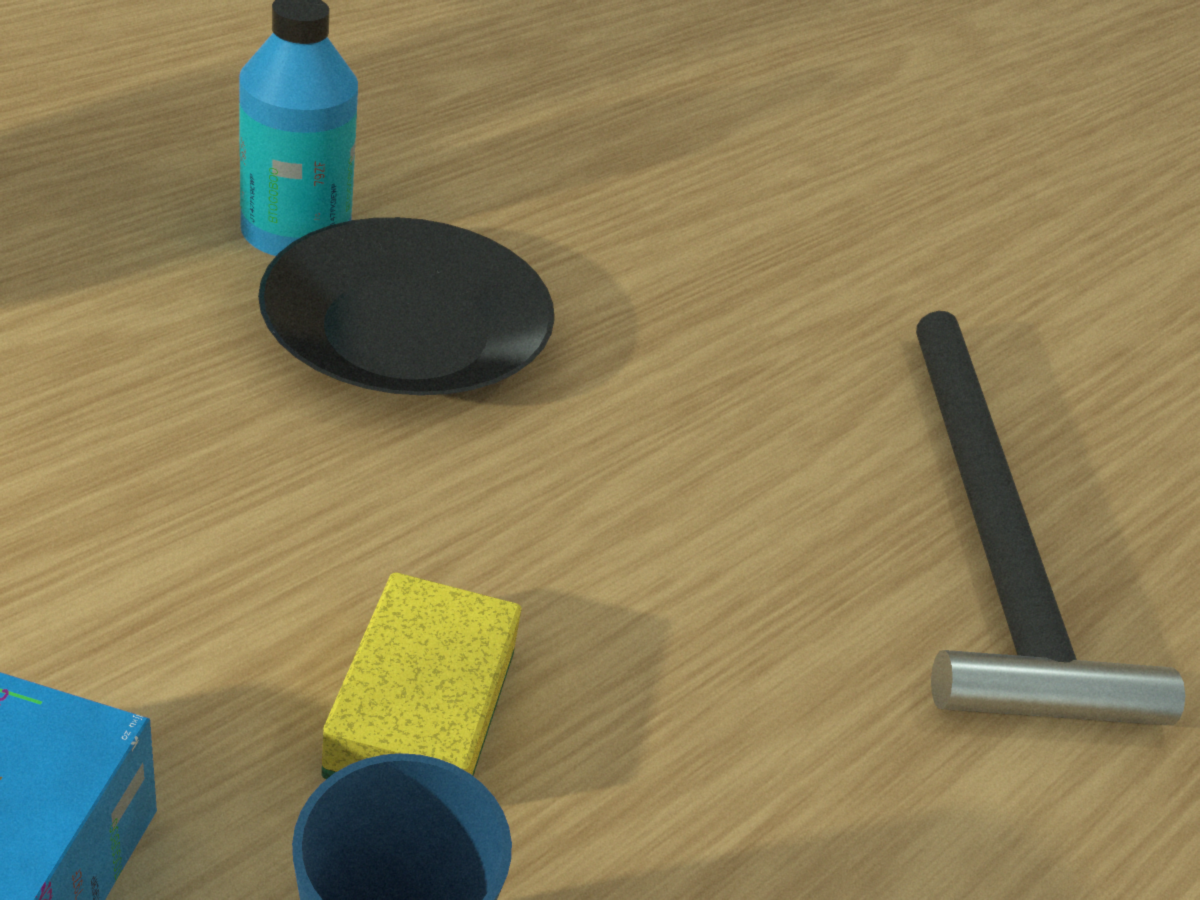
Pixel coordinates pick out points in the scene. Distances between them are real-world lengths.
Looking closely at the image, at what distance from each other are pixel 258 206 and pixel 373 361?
0.124 metres

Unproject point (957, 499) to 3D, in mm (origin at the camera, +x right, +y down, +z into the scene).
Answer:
(189, 26, 790)

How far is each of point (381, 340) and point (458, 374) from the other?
49mm

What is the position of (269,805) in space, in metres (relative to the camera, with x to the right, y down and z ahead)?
(-0.130, 0.140, 0.588)

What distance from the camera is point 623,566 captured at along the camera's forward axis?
716 mm

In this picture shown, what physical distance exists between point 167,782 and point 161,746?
0.018 meters

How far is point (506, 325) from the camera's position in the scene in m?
0.827

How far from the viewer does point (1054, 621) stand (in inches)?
27.41

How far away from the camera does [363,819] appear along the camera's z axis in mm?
512

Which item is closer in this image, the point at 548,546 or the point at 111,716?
the point at 111,716

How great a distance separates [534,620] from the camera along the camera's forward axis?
68.1 centimetres

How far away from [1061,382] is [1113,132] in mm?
345

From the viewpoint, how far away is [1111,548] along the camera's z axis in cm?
78.0

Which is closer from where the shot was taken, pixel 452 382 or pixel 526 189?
pixel 452 382

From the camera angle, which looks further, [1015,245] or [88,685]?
[1015,245]

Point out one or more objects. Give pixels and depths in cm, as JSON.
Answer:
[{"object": "bottle", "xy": [296, 130], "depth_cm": 80.2}, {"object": "hammer", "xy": [1021, 581], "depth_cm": 71.6}]

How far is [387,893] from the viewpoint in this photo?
54.0 cm

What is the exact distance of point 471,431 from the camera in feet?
2.529
